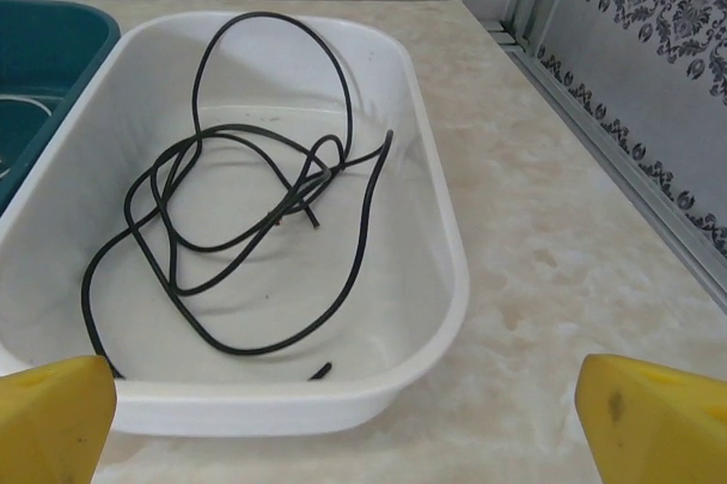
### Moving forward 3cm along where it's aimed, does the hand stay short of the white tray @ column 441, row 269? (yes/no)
yes

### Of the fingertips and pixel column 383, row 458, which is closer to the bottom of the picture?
pixel column 383, row 458

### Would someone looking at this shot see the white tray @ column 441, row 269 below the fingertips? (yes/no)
no

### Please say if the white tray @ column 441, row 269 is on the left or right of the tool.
right

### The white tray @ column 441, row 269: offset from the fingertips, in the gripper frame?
3.5cm right, 2.4cm down, 7.5cm forward

